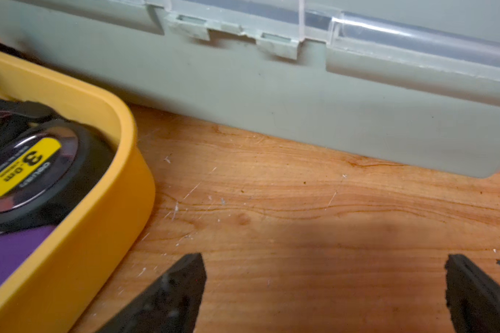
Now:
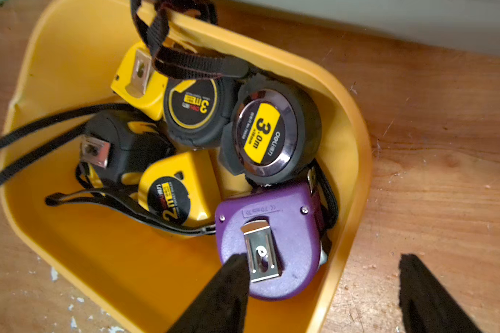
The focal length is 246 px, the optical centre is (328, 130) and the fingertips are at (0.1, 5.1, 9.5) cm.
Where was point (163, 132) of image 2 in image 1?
out of view
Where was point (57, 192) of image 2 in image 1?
out of view
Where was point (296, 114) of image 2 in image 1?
[80, 145]
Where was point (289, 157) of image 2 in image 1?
[45, 188]
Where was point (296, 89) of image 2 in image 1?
[95, 136]
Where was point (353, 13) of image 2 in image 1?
[168, 85]
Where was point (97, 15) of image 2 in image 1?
out of view
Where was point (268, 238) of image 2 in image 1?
out of view
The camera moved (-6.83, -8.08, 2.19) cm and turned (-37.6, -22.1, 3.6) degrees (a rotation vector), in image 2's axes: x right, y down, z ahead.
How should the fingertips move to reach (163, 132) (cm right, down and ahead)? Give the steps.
Match in image 1: out of view, so can't triangulate
Estimated depth ~ 20.5 cm
Right of the camera = (x - centre x) * depth / focal length = (163 - 328) * 20.5 / 246 = -13.8 cm
Down from the camera = (y - centre y) * depth / focal length = (132 - 130) * 20.5 / 246 = 0.2 cm
Offset = (right, down, depth) - fingertips = (-13.8, 0.2, 20.5) - (0.1, 5.1, 9.5) = (-13.9, -4.9, 11.0) cm
Would the fingertips close on that exact spot? no
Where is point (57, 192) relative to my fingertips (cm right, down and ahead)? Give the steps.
Match in image 1: out of view, so can't triangulate
Estimated depth ~ 19.1 cm
Right of the camera ~ -21.2 cm
Down from the camera ~ 4.6 cm
Offset = (right, down, depth) - fingertips = (-21.2, 4.6, 19.1) - (0.1, 5.1, 9.5) = (-21.3, -0.5, 9.6) cm
Would the fingertips close on that exact spot? no
